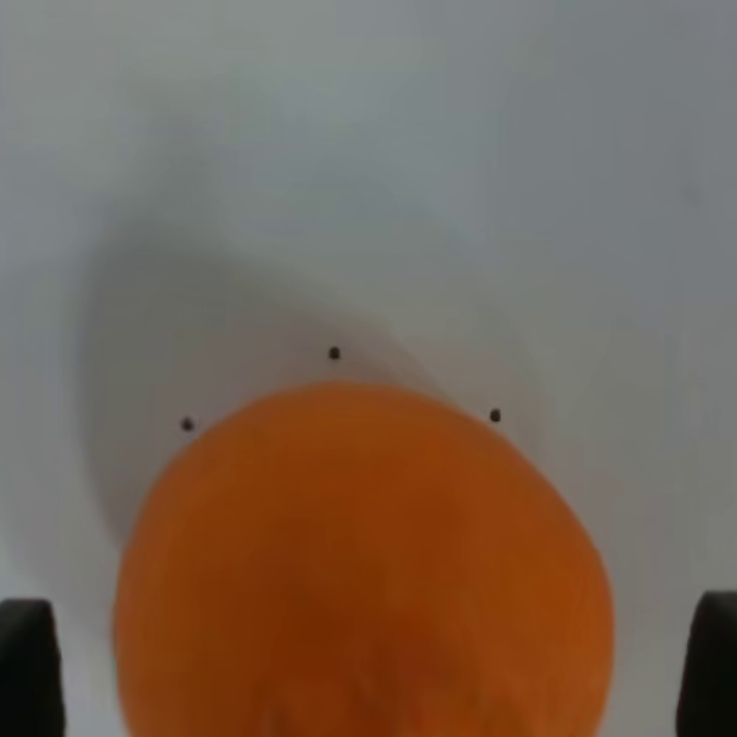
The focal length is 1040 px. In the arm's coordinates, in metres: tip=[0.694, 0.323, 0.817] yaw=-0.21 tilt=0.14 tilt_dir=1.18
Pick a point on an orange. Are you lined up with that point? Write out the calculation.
Orange: at (364, 612)
Spot straight below the gripper: (365, 593)
Error right in the image ~ 0.000 m
Error up in the image ~ -0.003 m
Image right, in the arm's axes = (cos(yaw), sin(yaw)) = (cos(-0.21), sin(-0.21)) = (0.978, -0.208)
Image up, in the arm's axes = (-sin(yaw), cos(yaw)) = (0.208, 0.978)
Move = error right * image right + error up * image up = 0.000 * (0.978, -0.208) + (-0.003) * (0.208, 0.978) = (-0.001, -0.003) m
Target = tip + move = (0.694, 0.323) + (-0.001, -0.003) = (0.693, 0.320) m
Length of the move = sqrt((-0.001)**2 + (-0.003)**2) = 0.003 m
Lined up (within 0.02 m)? 0.003 < 0.02, so yes
